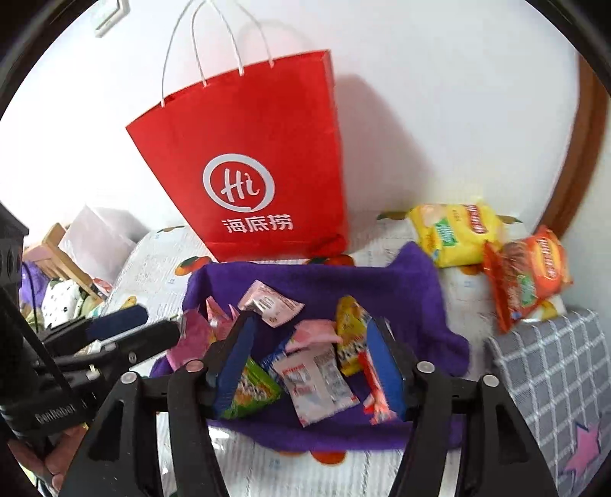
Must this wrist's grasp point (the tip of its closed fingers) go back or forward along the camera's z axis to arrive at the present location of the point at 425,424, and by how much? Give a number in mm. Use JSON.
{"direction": "back", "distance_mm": 81}

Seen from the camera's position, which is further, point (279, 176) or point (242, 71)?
point (279, 176)

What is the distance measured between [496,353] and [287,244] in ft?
1.00

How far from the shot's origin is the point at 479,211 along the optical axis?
11.59 inches

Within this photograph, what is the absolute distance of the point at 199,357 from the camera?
0.629 feet

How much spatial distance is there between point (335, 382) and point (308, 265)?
0.15 m

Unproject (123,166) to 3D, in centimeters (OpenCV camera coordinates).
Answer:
(-39.4, -19.7, 34.7)

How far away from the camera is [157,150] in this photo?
19.9cm

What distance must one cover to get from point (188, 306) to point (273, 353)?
5.49 inches

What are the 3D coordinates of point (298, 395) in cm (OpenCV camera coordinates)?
(-1.3, 13.9, 21.3)

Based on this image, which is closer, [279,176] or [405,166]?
[279,176]

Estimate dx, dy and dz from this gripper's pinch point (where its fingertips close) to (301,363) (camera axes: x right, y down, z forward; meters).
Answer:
(-0.011, 0.067, 0.092)

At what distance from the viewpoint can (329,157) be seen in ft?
0.69

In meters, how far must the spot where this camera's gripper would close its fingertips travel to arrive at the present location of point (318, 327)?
0.12

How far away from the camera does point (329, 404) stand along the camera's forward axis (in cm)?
20.7

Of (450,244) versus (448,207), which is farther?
(448,207)

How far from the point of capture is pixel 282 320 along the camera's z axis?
0.903 ft

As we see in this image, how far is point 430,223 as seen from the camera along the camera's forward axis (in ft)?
0.97

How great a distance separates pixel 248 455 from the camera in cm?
18.6

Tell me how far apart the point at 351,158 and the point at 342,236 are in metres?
0.13

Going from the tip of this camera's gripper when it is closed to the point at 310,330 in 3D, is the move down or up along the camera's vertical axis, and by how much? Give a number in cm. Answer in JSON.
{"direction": "down", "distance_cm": 3.8}

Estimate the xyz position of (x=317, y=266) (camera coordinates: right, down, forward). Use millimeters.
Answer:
(9, 7, 299)

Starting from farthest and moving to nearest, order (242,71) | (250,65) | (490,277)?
(490,277)
(250,65)
(242,71)

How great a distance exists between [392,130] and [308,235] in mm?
196

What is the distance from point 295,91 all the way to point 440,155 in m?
0.26

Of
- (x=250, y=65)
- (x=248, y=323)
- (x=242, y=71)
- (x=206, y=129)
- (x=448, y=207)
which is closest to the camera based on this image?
(x=248, y=323)

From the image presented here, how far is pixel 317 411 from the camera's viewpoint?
202mm
